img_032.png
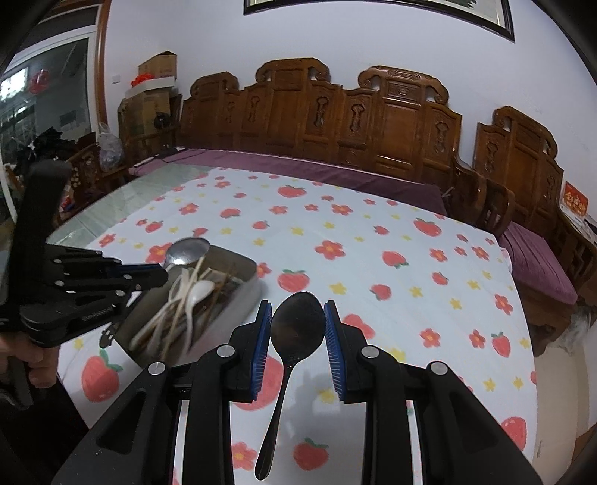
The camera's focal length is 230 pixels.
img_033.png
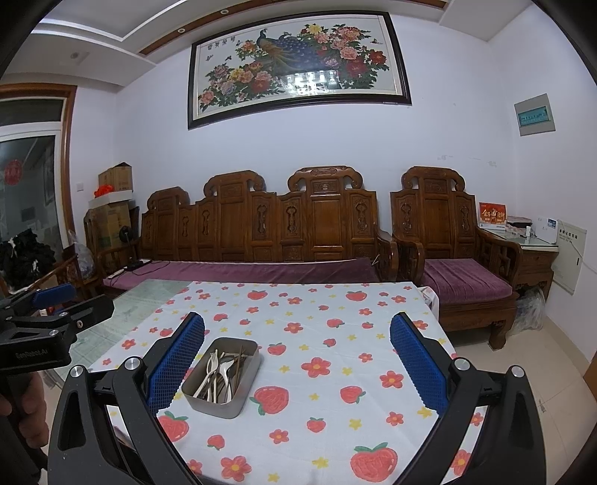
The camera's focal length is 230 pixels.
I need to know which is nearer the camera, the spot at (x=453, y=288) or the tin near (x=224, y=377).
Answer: the tin near (x=224, y=377)
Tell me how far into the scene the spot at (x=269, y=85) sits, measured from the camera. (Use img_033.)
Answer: 141.4 centimeters
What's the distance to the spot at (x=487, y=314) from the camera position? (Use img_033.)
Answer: 85.8 centimeters
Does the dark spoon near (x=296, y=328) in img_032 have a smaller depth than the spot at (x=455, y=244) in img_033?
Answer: yes
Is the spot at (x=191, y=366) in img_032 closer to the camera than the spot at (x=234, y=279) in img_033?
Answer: yes
